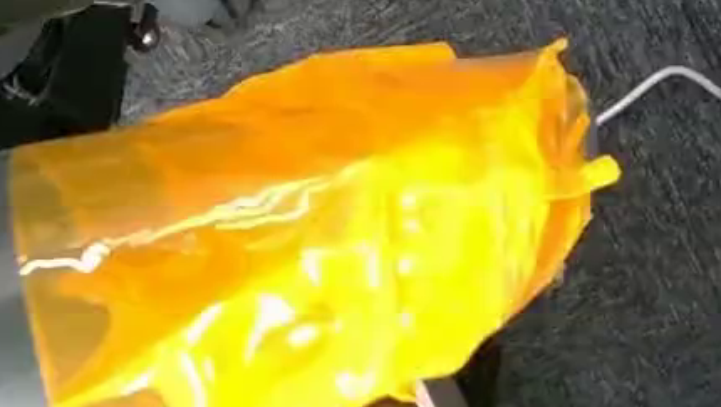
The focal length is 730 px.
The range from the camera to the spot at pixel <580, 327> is 72.9 centimetres.
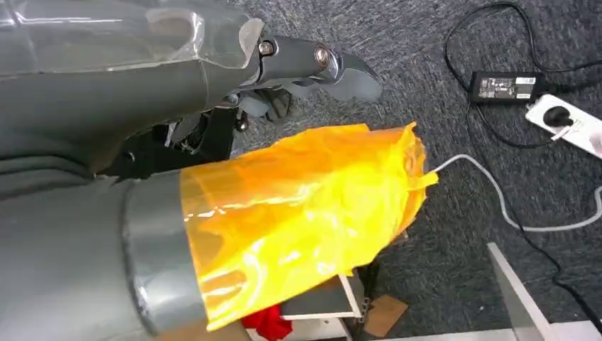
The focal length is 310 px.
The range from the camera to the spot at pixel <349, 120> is 61.3 centimetres.
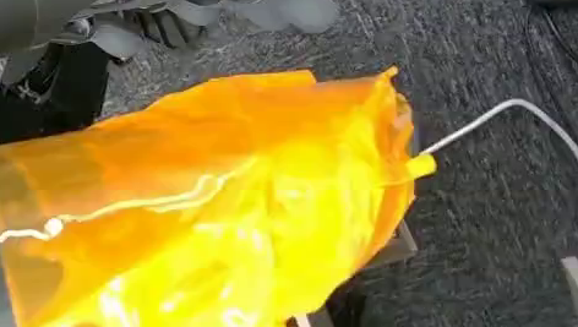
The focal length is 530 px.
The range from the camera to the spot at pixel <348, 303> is 75.8 centimetres.
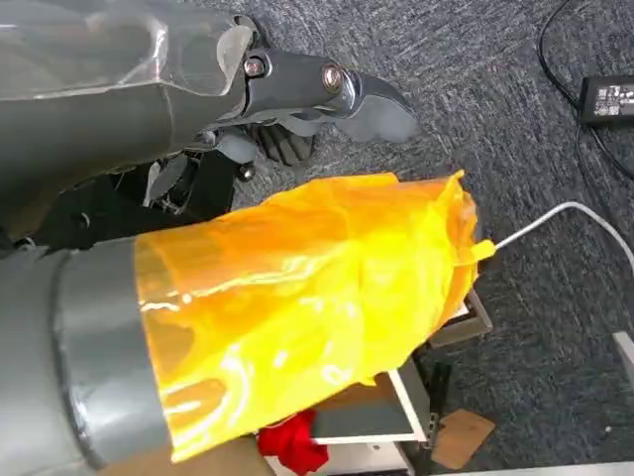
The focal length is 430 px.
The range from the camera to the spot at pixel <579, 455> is 72.5 centimetres.
